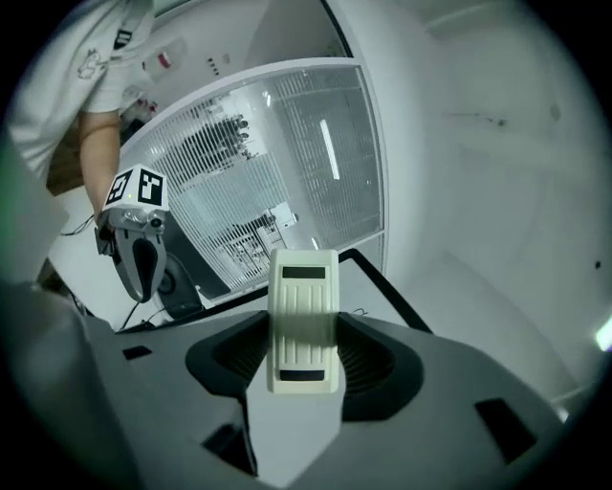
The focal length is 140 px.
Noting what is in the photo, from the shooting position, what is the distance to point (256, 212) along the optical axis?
86.9cm

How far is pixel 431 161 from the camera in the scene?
1015 millimetres

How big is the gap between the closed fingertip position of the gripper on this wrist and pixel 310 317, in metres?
0.017

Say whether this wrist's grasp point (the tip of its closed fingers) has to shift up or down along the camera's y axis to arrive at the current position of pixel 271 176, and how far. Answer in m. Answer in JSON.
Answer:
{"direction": "up", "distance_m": 0.443}

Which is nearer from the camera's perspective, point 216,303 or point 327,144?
point 327,144

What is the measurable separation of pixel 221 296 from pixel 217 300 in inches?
2.16

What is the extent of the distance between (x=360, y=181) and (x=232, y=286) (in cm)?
126.8

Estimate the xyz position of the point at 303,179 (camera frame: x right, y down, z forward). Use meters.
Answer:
(-0.019, -0.395, 0.852)

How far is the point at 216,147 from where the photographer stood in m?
0.626

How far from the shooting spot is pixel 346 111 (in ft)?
2.278

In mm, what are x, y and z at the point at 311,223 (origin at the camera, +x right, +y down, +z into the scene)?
(32, -139, 1014)

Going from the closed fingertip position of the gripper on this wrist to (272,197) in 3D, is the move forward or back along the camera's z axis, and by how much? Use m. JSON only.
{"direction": "forward", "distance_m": 0.746}

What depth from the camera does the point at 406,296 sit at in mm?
1836

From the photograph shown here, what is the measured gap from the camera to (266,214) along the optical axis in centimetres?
89.3

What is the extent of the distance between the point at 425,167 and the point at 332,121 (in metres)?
1.000

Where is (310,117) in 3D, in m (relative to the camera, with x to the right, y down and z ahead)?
(0.021, -0.722, 0.674)

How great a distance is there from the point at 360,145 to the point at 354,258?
926 millimetres

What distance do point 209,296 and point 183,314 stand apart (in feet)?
1.060

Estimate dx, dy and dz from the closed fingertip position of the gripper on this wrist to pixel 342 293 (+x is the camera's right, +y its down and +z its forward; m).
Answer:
(0.064, 0.027, 0.111)

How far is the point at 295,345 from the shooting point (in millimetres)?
84

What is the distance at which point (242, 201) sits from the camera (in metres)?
0.810

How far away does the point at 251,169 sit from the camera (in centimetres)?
74.3

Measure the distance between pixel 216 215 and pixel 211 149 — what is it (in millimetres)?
385

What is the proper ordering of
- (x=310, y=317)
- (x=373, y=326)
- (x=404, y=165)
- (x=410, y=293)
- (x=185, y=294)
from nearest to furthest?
(x=373, y=326)
(x=310, y=317)
(x=185, y=294)
(x=404, y=165)
(x=410, y=293)

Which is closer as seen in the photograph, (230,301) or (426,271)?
(230,301)

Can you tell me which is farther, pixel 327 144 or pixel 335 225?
pixel 335 225

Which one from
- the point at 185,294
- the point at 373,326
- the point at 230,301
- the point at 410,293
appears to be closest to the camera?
the point at 373,326
